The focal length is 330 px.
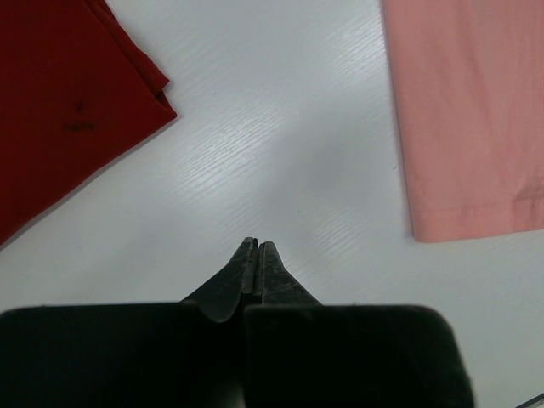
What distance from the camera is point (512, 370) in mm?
277

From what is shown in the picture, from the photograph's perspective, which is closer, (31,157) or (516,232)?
(31,157)

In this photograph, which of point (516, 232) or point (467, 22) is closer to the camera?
point (467, 22)

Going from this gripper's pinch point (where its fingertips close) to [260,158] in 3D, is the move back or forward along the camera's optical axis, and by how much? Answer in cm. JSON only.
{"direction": "forward", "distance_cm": 9.7}

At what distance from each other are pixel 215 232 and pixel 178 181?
0.156 ft

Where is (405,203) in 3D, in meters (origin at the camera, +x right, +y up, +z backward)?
(0.099, 0.004, -0.252)

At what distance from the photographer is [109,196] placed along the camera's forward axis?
25.3cm

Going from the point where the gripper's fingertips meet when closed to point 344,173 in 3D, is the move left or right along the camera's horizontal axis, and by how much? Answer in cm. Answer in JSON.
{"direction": "right", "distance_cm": 5.8}

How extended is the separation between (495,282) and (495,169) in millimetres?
91

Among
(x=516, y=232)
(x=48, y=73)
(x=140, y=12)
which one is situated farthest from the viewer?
(x=516, y=232)

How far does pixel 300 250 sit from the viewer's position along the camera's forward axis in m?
0.259

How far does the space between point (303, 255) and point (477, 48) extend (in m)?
0.193

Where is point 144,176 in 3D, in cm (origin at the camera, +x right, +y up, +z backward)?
(-9.8, 2.4, -25.0)

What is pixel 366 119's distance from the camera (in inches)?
9.45

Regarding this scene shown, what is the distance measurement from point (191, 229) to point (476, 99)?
0.230 m

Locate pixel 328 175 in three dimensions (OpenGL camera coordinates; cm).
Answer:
(4.0, 2.5, -24.8)

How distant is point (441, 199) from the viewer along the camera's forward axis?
0.814 ft

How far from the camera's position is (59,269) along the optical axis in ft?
0.870

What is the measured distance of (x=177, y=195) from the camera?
25.3 cm

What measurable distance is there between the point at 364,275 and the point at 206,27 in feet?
0.713

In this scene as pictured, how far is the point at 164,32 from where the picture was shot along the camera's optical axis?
231 mm

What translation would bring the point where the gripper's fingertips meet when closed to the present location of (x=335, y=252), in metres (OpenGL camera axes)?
(0.053, -0.017, -0.110)

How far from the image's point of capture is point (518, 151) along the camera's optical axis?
9.54 inches

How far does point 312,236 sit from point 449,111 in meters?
0.135

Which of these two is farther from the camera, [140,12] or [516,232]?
[516,232]

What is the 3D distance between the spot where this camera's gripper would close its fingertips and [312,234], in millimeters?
113

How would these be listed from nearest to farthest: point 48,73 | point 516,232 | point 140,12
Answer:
point 48,73 < point 140,12 < point 516,232
